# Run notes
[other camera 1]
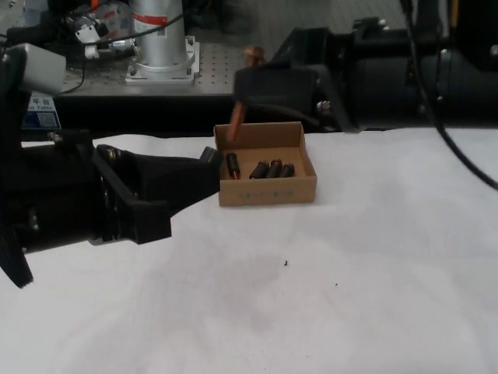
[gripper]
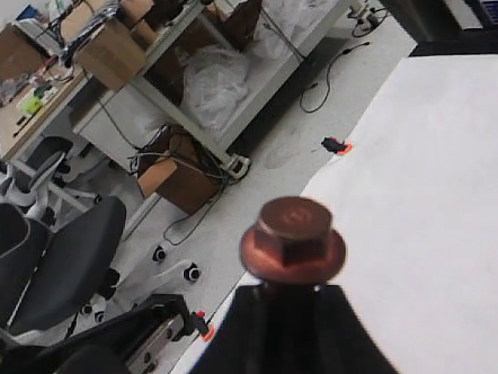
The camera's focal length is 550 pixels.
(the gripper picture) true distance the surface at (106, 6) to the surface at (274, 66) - 87.6 centimeters.
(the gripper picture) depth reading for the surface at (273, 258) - 9.6 centimeters.
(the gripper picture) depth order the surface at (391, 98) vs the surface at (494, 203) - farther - The surface at (391, 98).
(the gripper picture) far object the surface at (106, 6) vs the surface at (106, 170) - The surface at (106, 170).
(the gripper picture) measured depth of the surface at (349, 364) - 8.5 centimeters.
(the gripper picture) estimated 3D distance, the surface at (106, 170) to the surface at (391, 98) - 325.6 centimeters.
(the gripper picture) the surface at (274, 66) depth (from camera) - 282.7 centimeters.
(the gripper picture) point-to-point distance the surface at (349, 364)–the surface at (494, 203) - 49.1 centimeters.
